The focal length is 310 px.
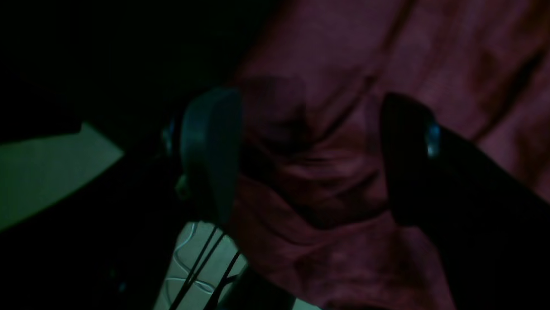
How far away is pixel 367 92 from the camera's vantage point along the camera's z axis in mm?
135

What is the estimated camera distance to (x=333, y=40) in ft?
0.432

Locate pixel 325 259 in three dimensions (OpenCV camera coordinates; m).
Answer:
(0.027, 0.054, 0.160)

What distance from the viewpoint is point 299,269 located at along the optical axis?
166 mm

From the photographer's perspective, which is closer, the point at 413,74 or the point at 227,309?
the point at 413,74

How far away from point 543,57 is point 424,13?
58mm

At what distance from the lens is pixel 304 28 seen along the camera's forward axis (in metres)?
0.132

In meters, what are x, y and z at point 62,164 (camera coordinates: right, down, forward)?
(-0.771, 0.033, 1.204)

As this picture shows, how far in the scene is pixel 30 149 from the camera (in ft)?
4.027

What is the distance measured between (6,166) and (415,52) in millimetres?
1591

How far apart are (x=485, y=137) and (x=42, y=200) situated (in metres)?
1.520

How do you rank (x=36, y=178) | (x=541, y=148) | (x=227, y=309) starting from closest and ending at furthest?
1. (x=541, y=148)
2. (x=227, y=309)
3. (x=36, y=178)

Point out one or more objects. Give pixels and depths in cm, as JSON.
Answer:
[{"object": "wrinkled maroon T-shirt", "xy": [479, 48], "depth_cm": 12.8}]

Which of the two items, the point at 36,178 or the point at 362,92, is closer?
the point at 362,92

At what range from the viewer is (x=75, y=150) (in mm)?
1169

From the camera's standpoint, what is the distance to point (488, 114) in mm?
129

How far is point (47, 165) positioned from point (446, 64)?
1.428 meters

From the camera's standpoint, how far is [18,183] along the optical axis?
4.236 feet
